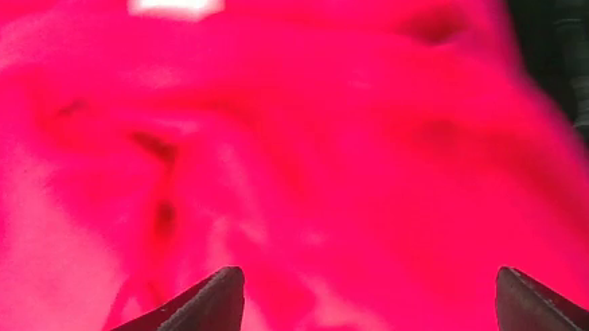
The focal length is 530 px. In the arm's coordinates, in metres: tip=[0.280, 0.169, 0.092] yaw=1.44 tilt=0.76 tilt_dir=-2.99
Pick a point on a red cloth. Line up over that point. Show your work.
Red cloth: pixel (351, 46)
Where the gripper would land: (416, 232)
Gap right in the picture: about -0.013 m
Gap up in the picture: about 0.070 m
Picture right, in the arm's axes = (cos(yaw), sin(yaw)) = (cos(1.44), sin(1.44)) = (0.130, 0.991)
Picture up, in the arm's axes = (-sin(yaw), cos(yaw)) = (-0.991, 0.130)
Move = gap right * picture right + gap up * picture up = -0.013 * (0.130, 0.991) + 0.070 * (-0.991, 0.130) = (-0.071, -0.004) m
Goal = tip + move = (0.280, 0.169) + (-0.071, -0.004) = (0.209, 0.165) m
Length of the move = sqrt((-0.071)^2 + (-0.004)^2) = 0.071 m
Already lined up (within 0.02 m)? 0.071 >= 0.02, so no
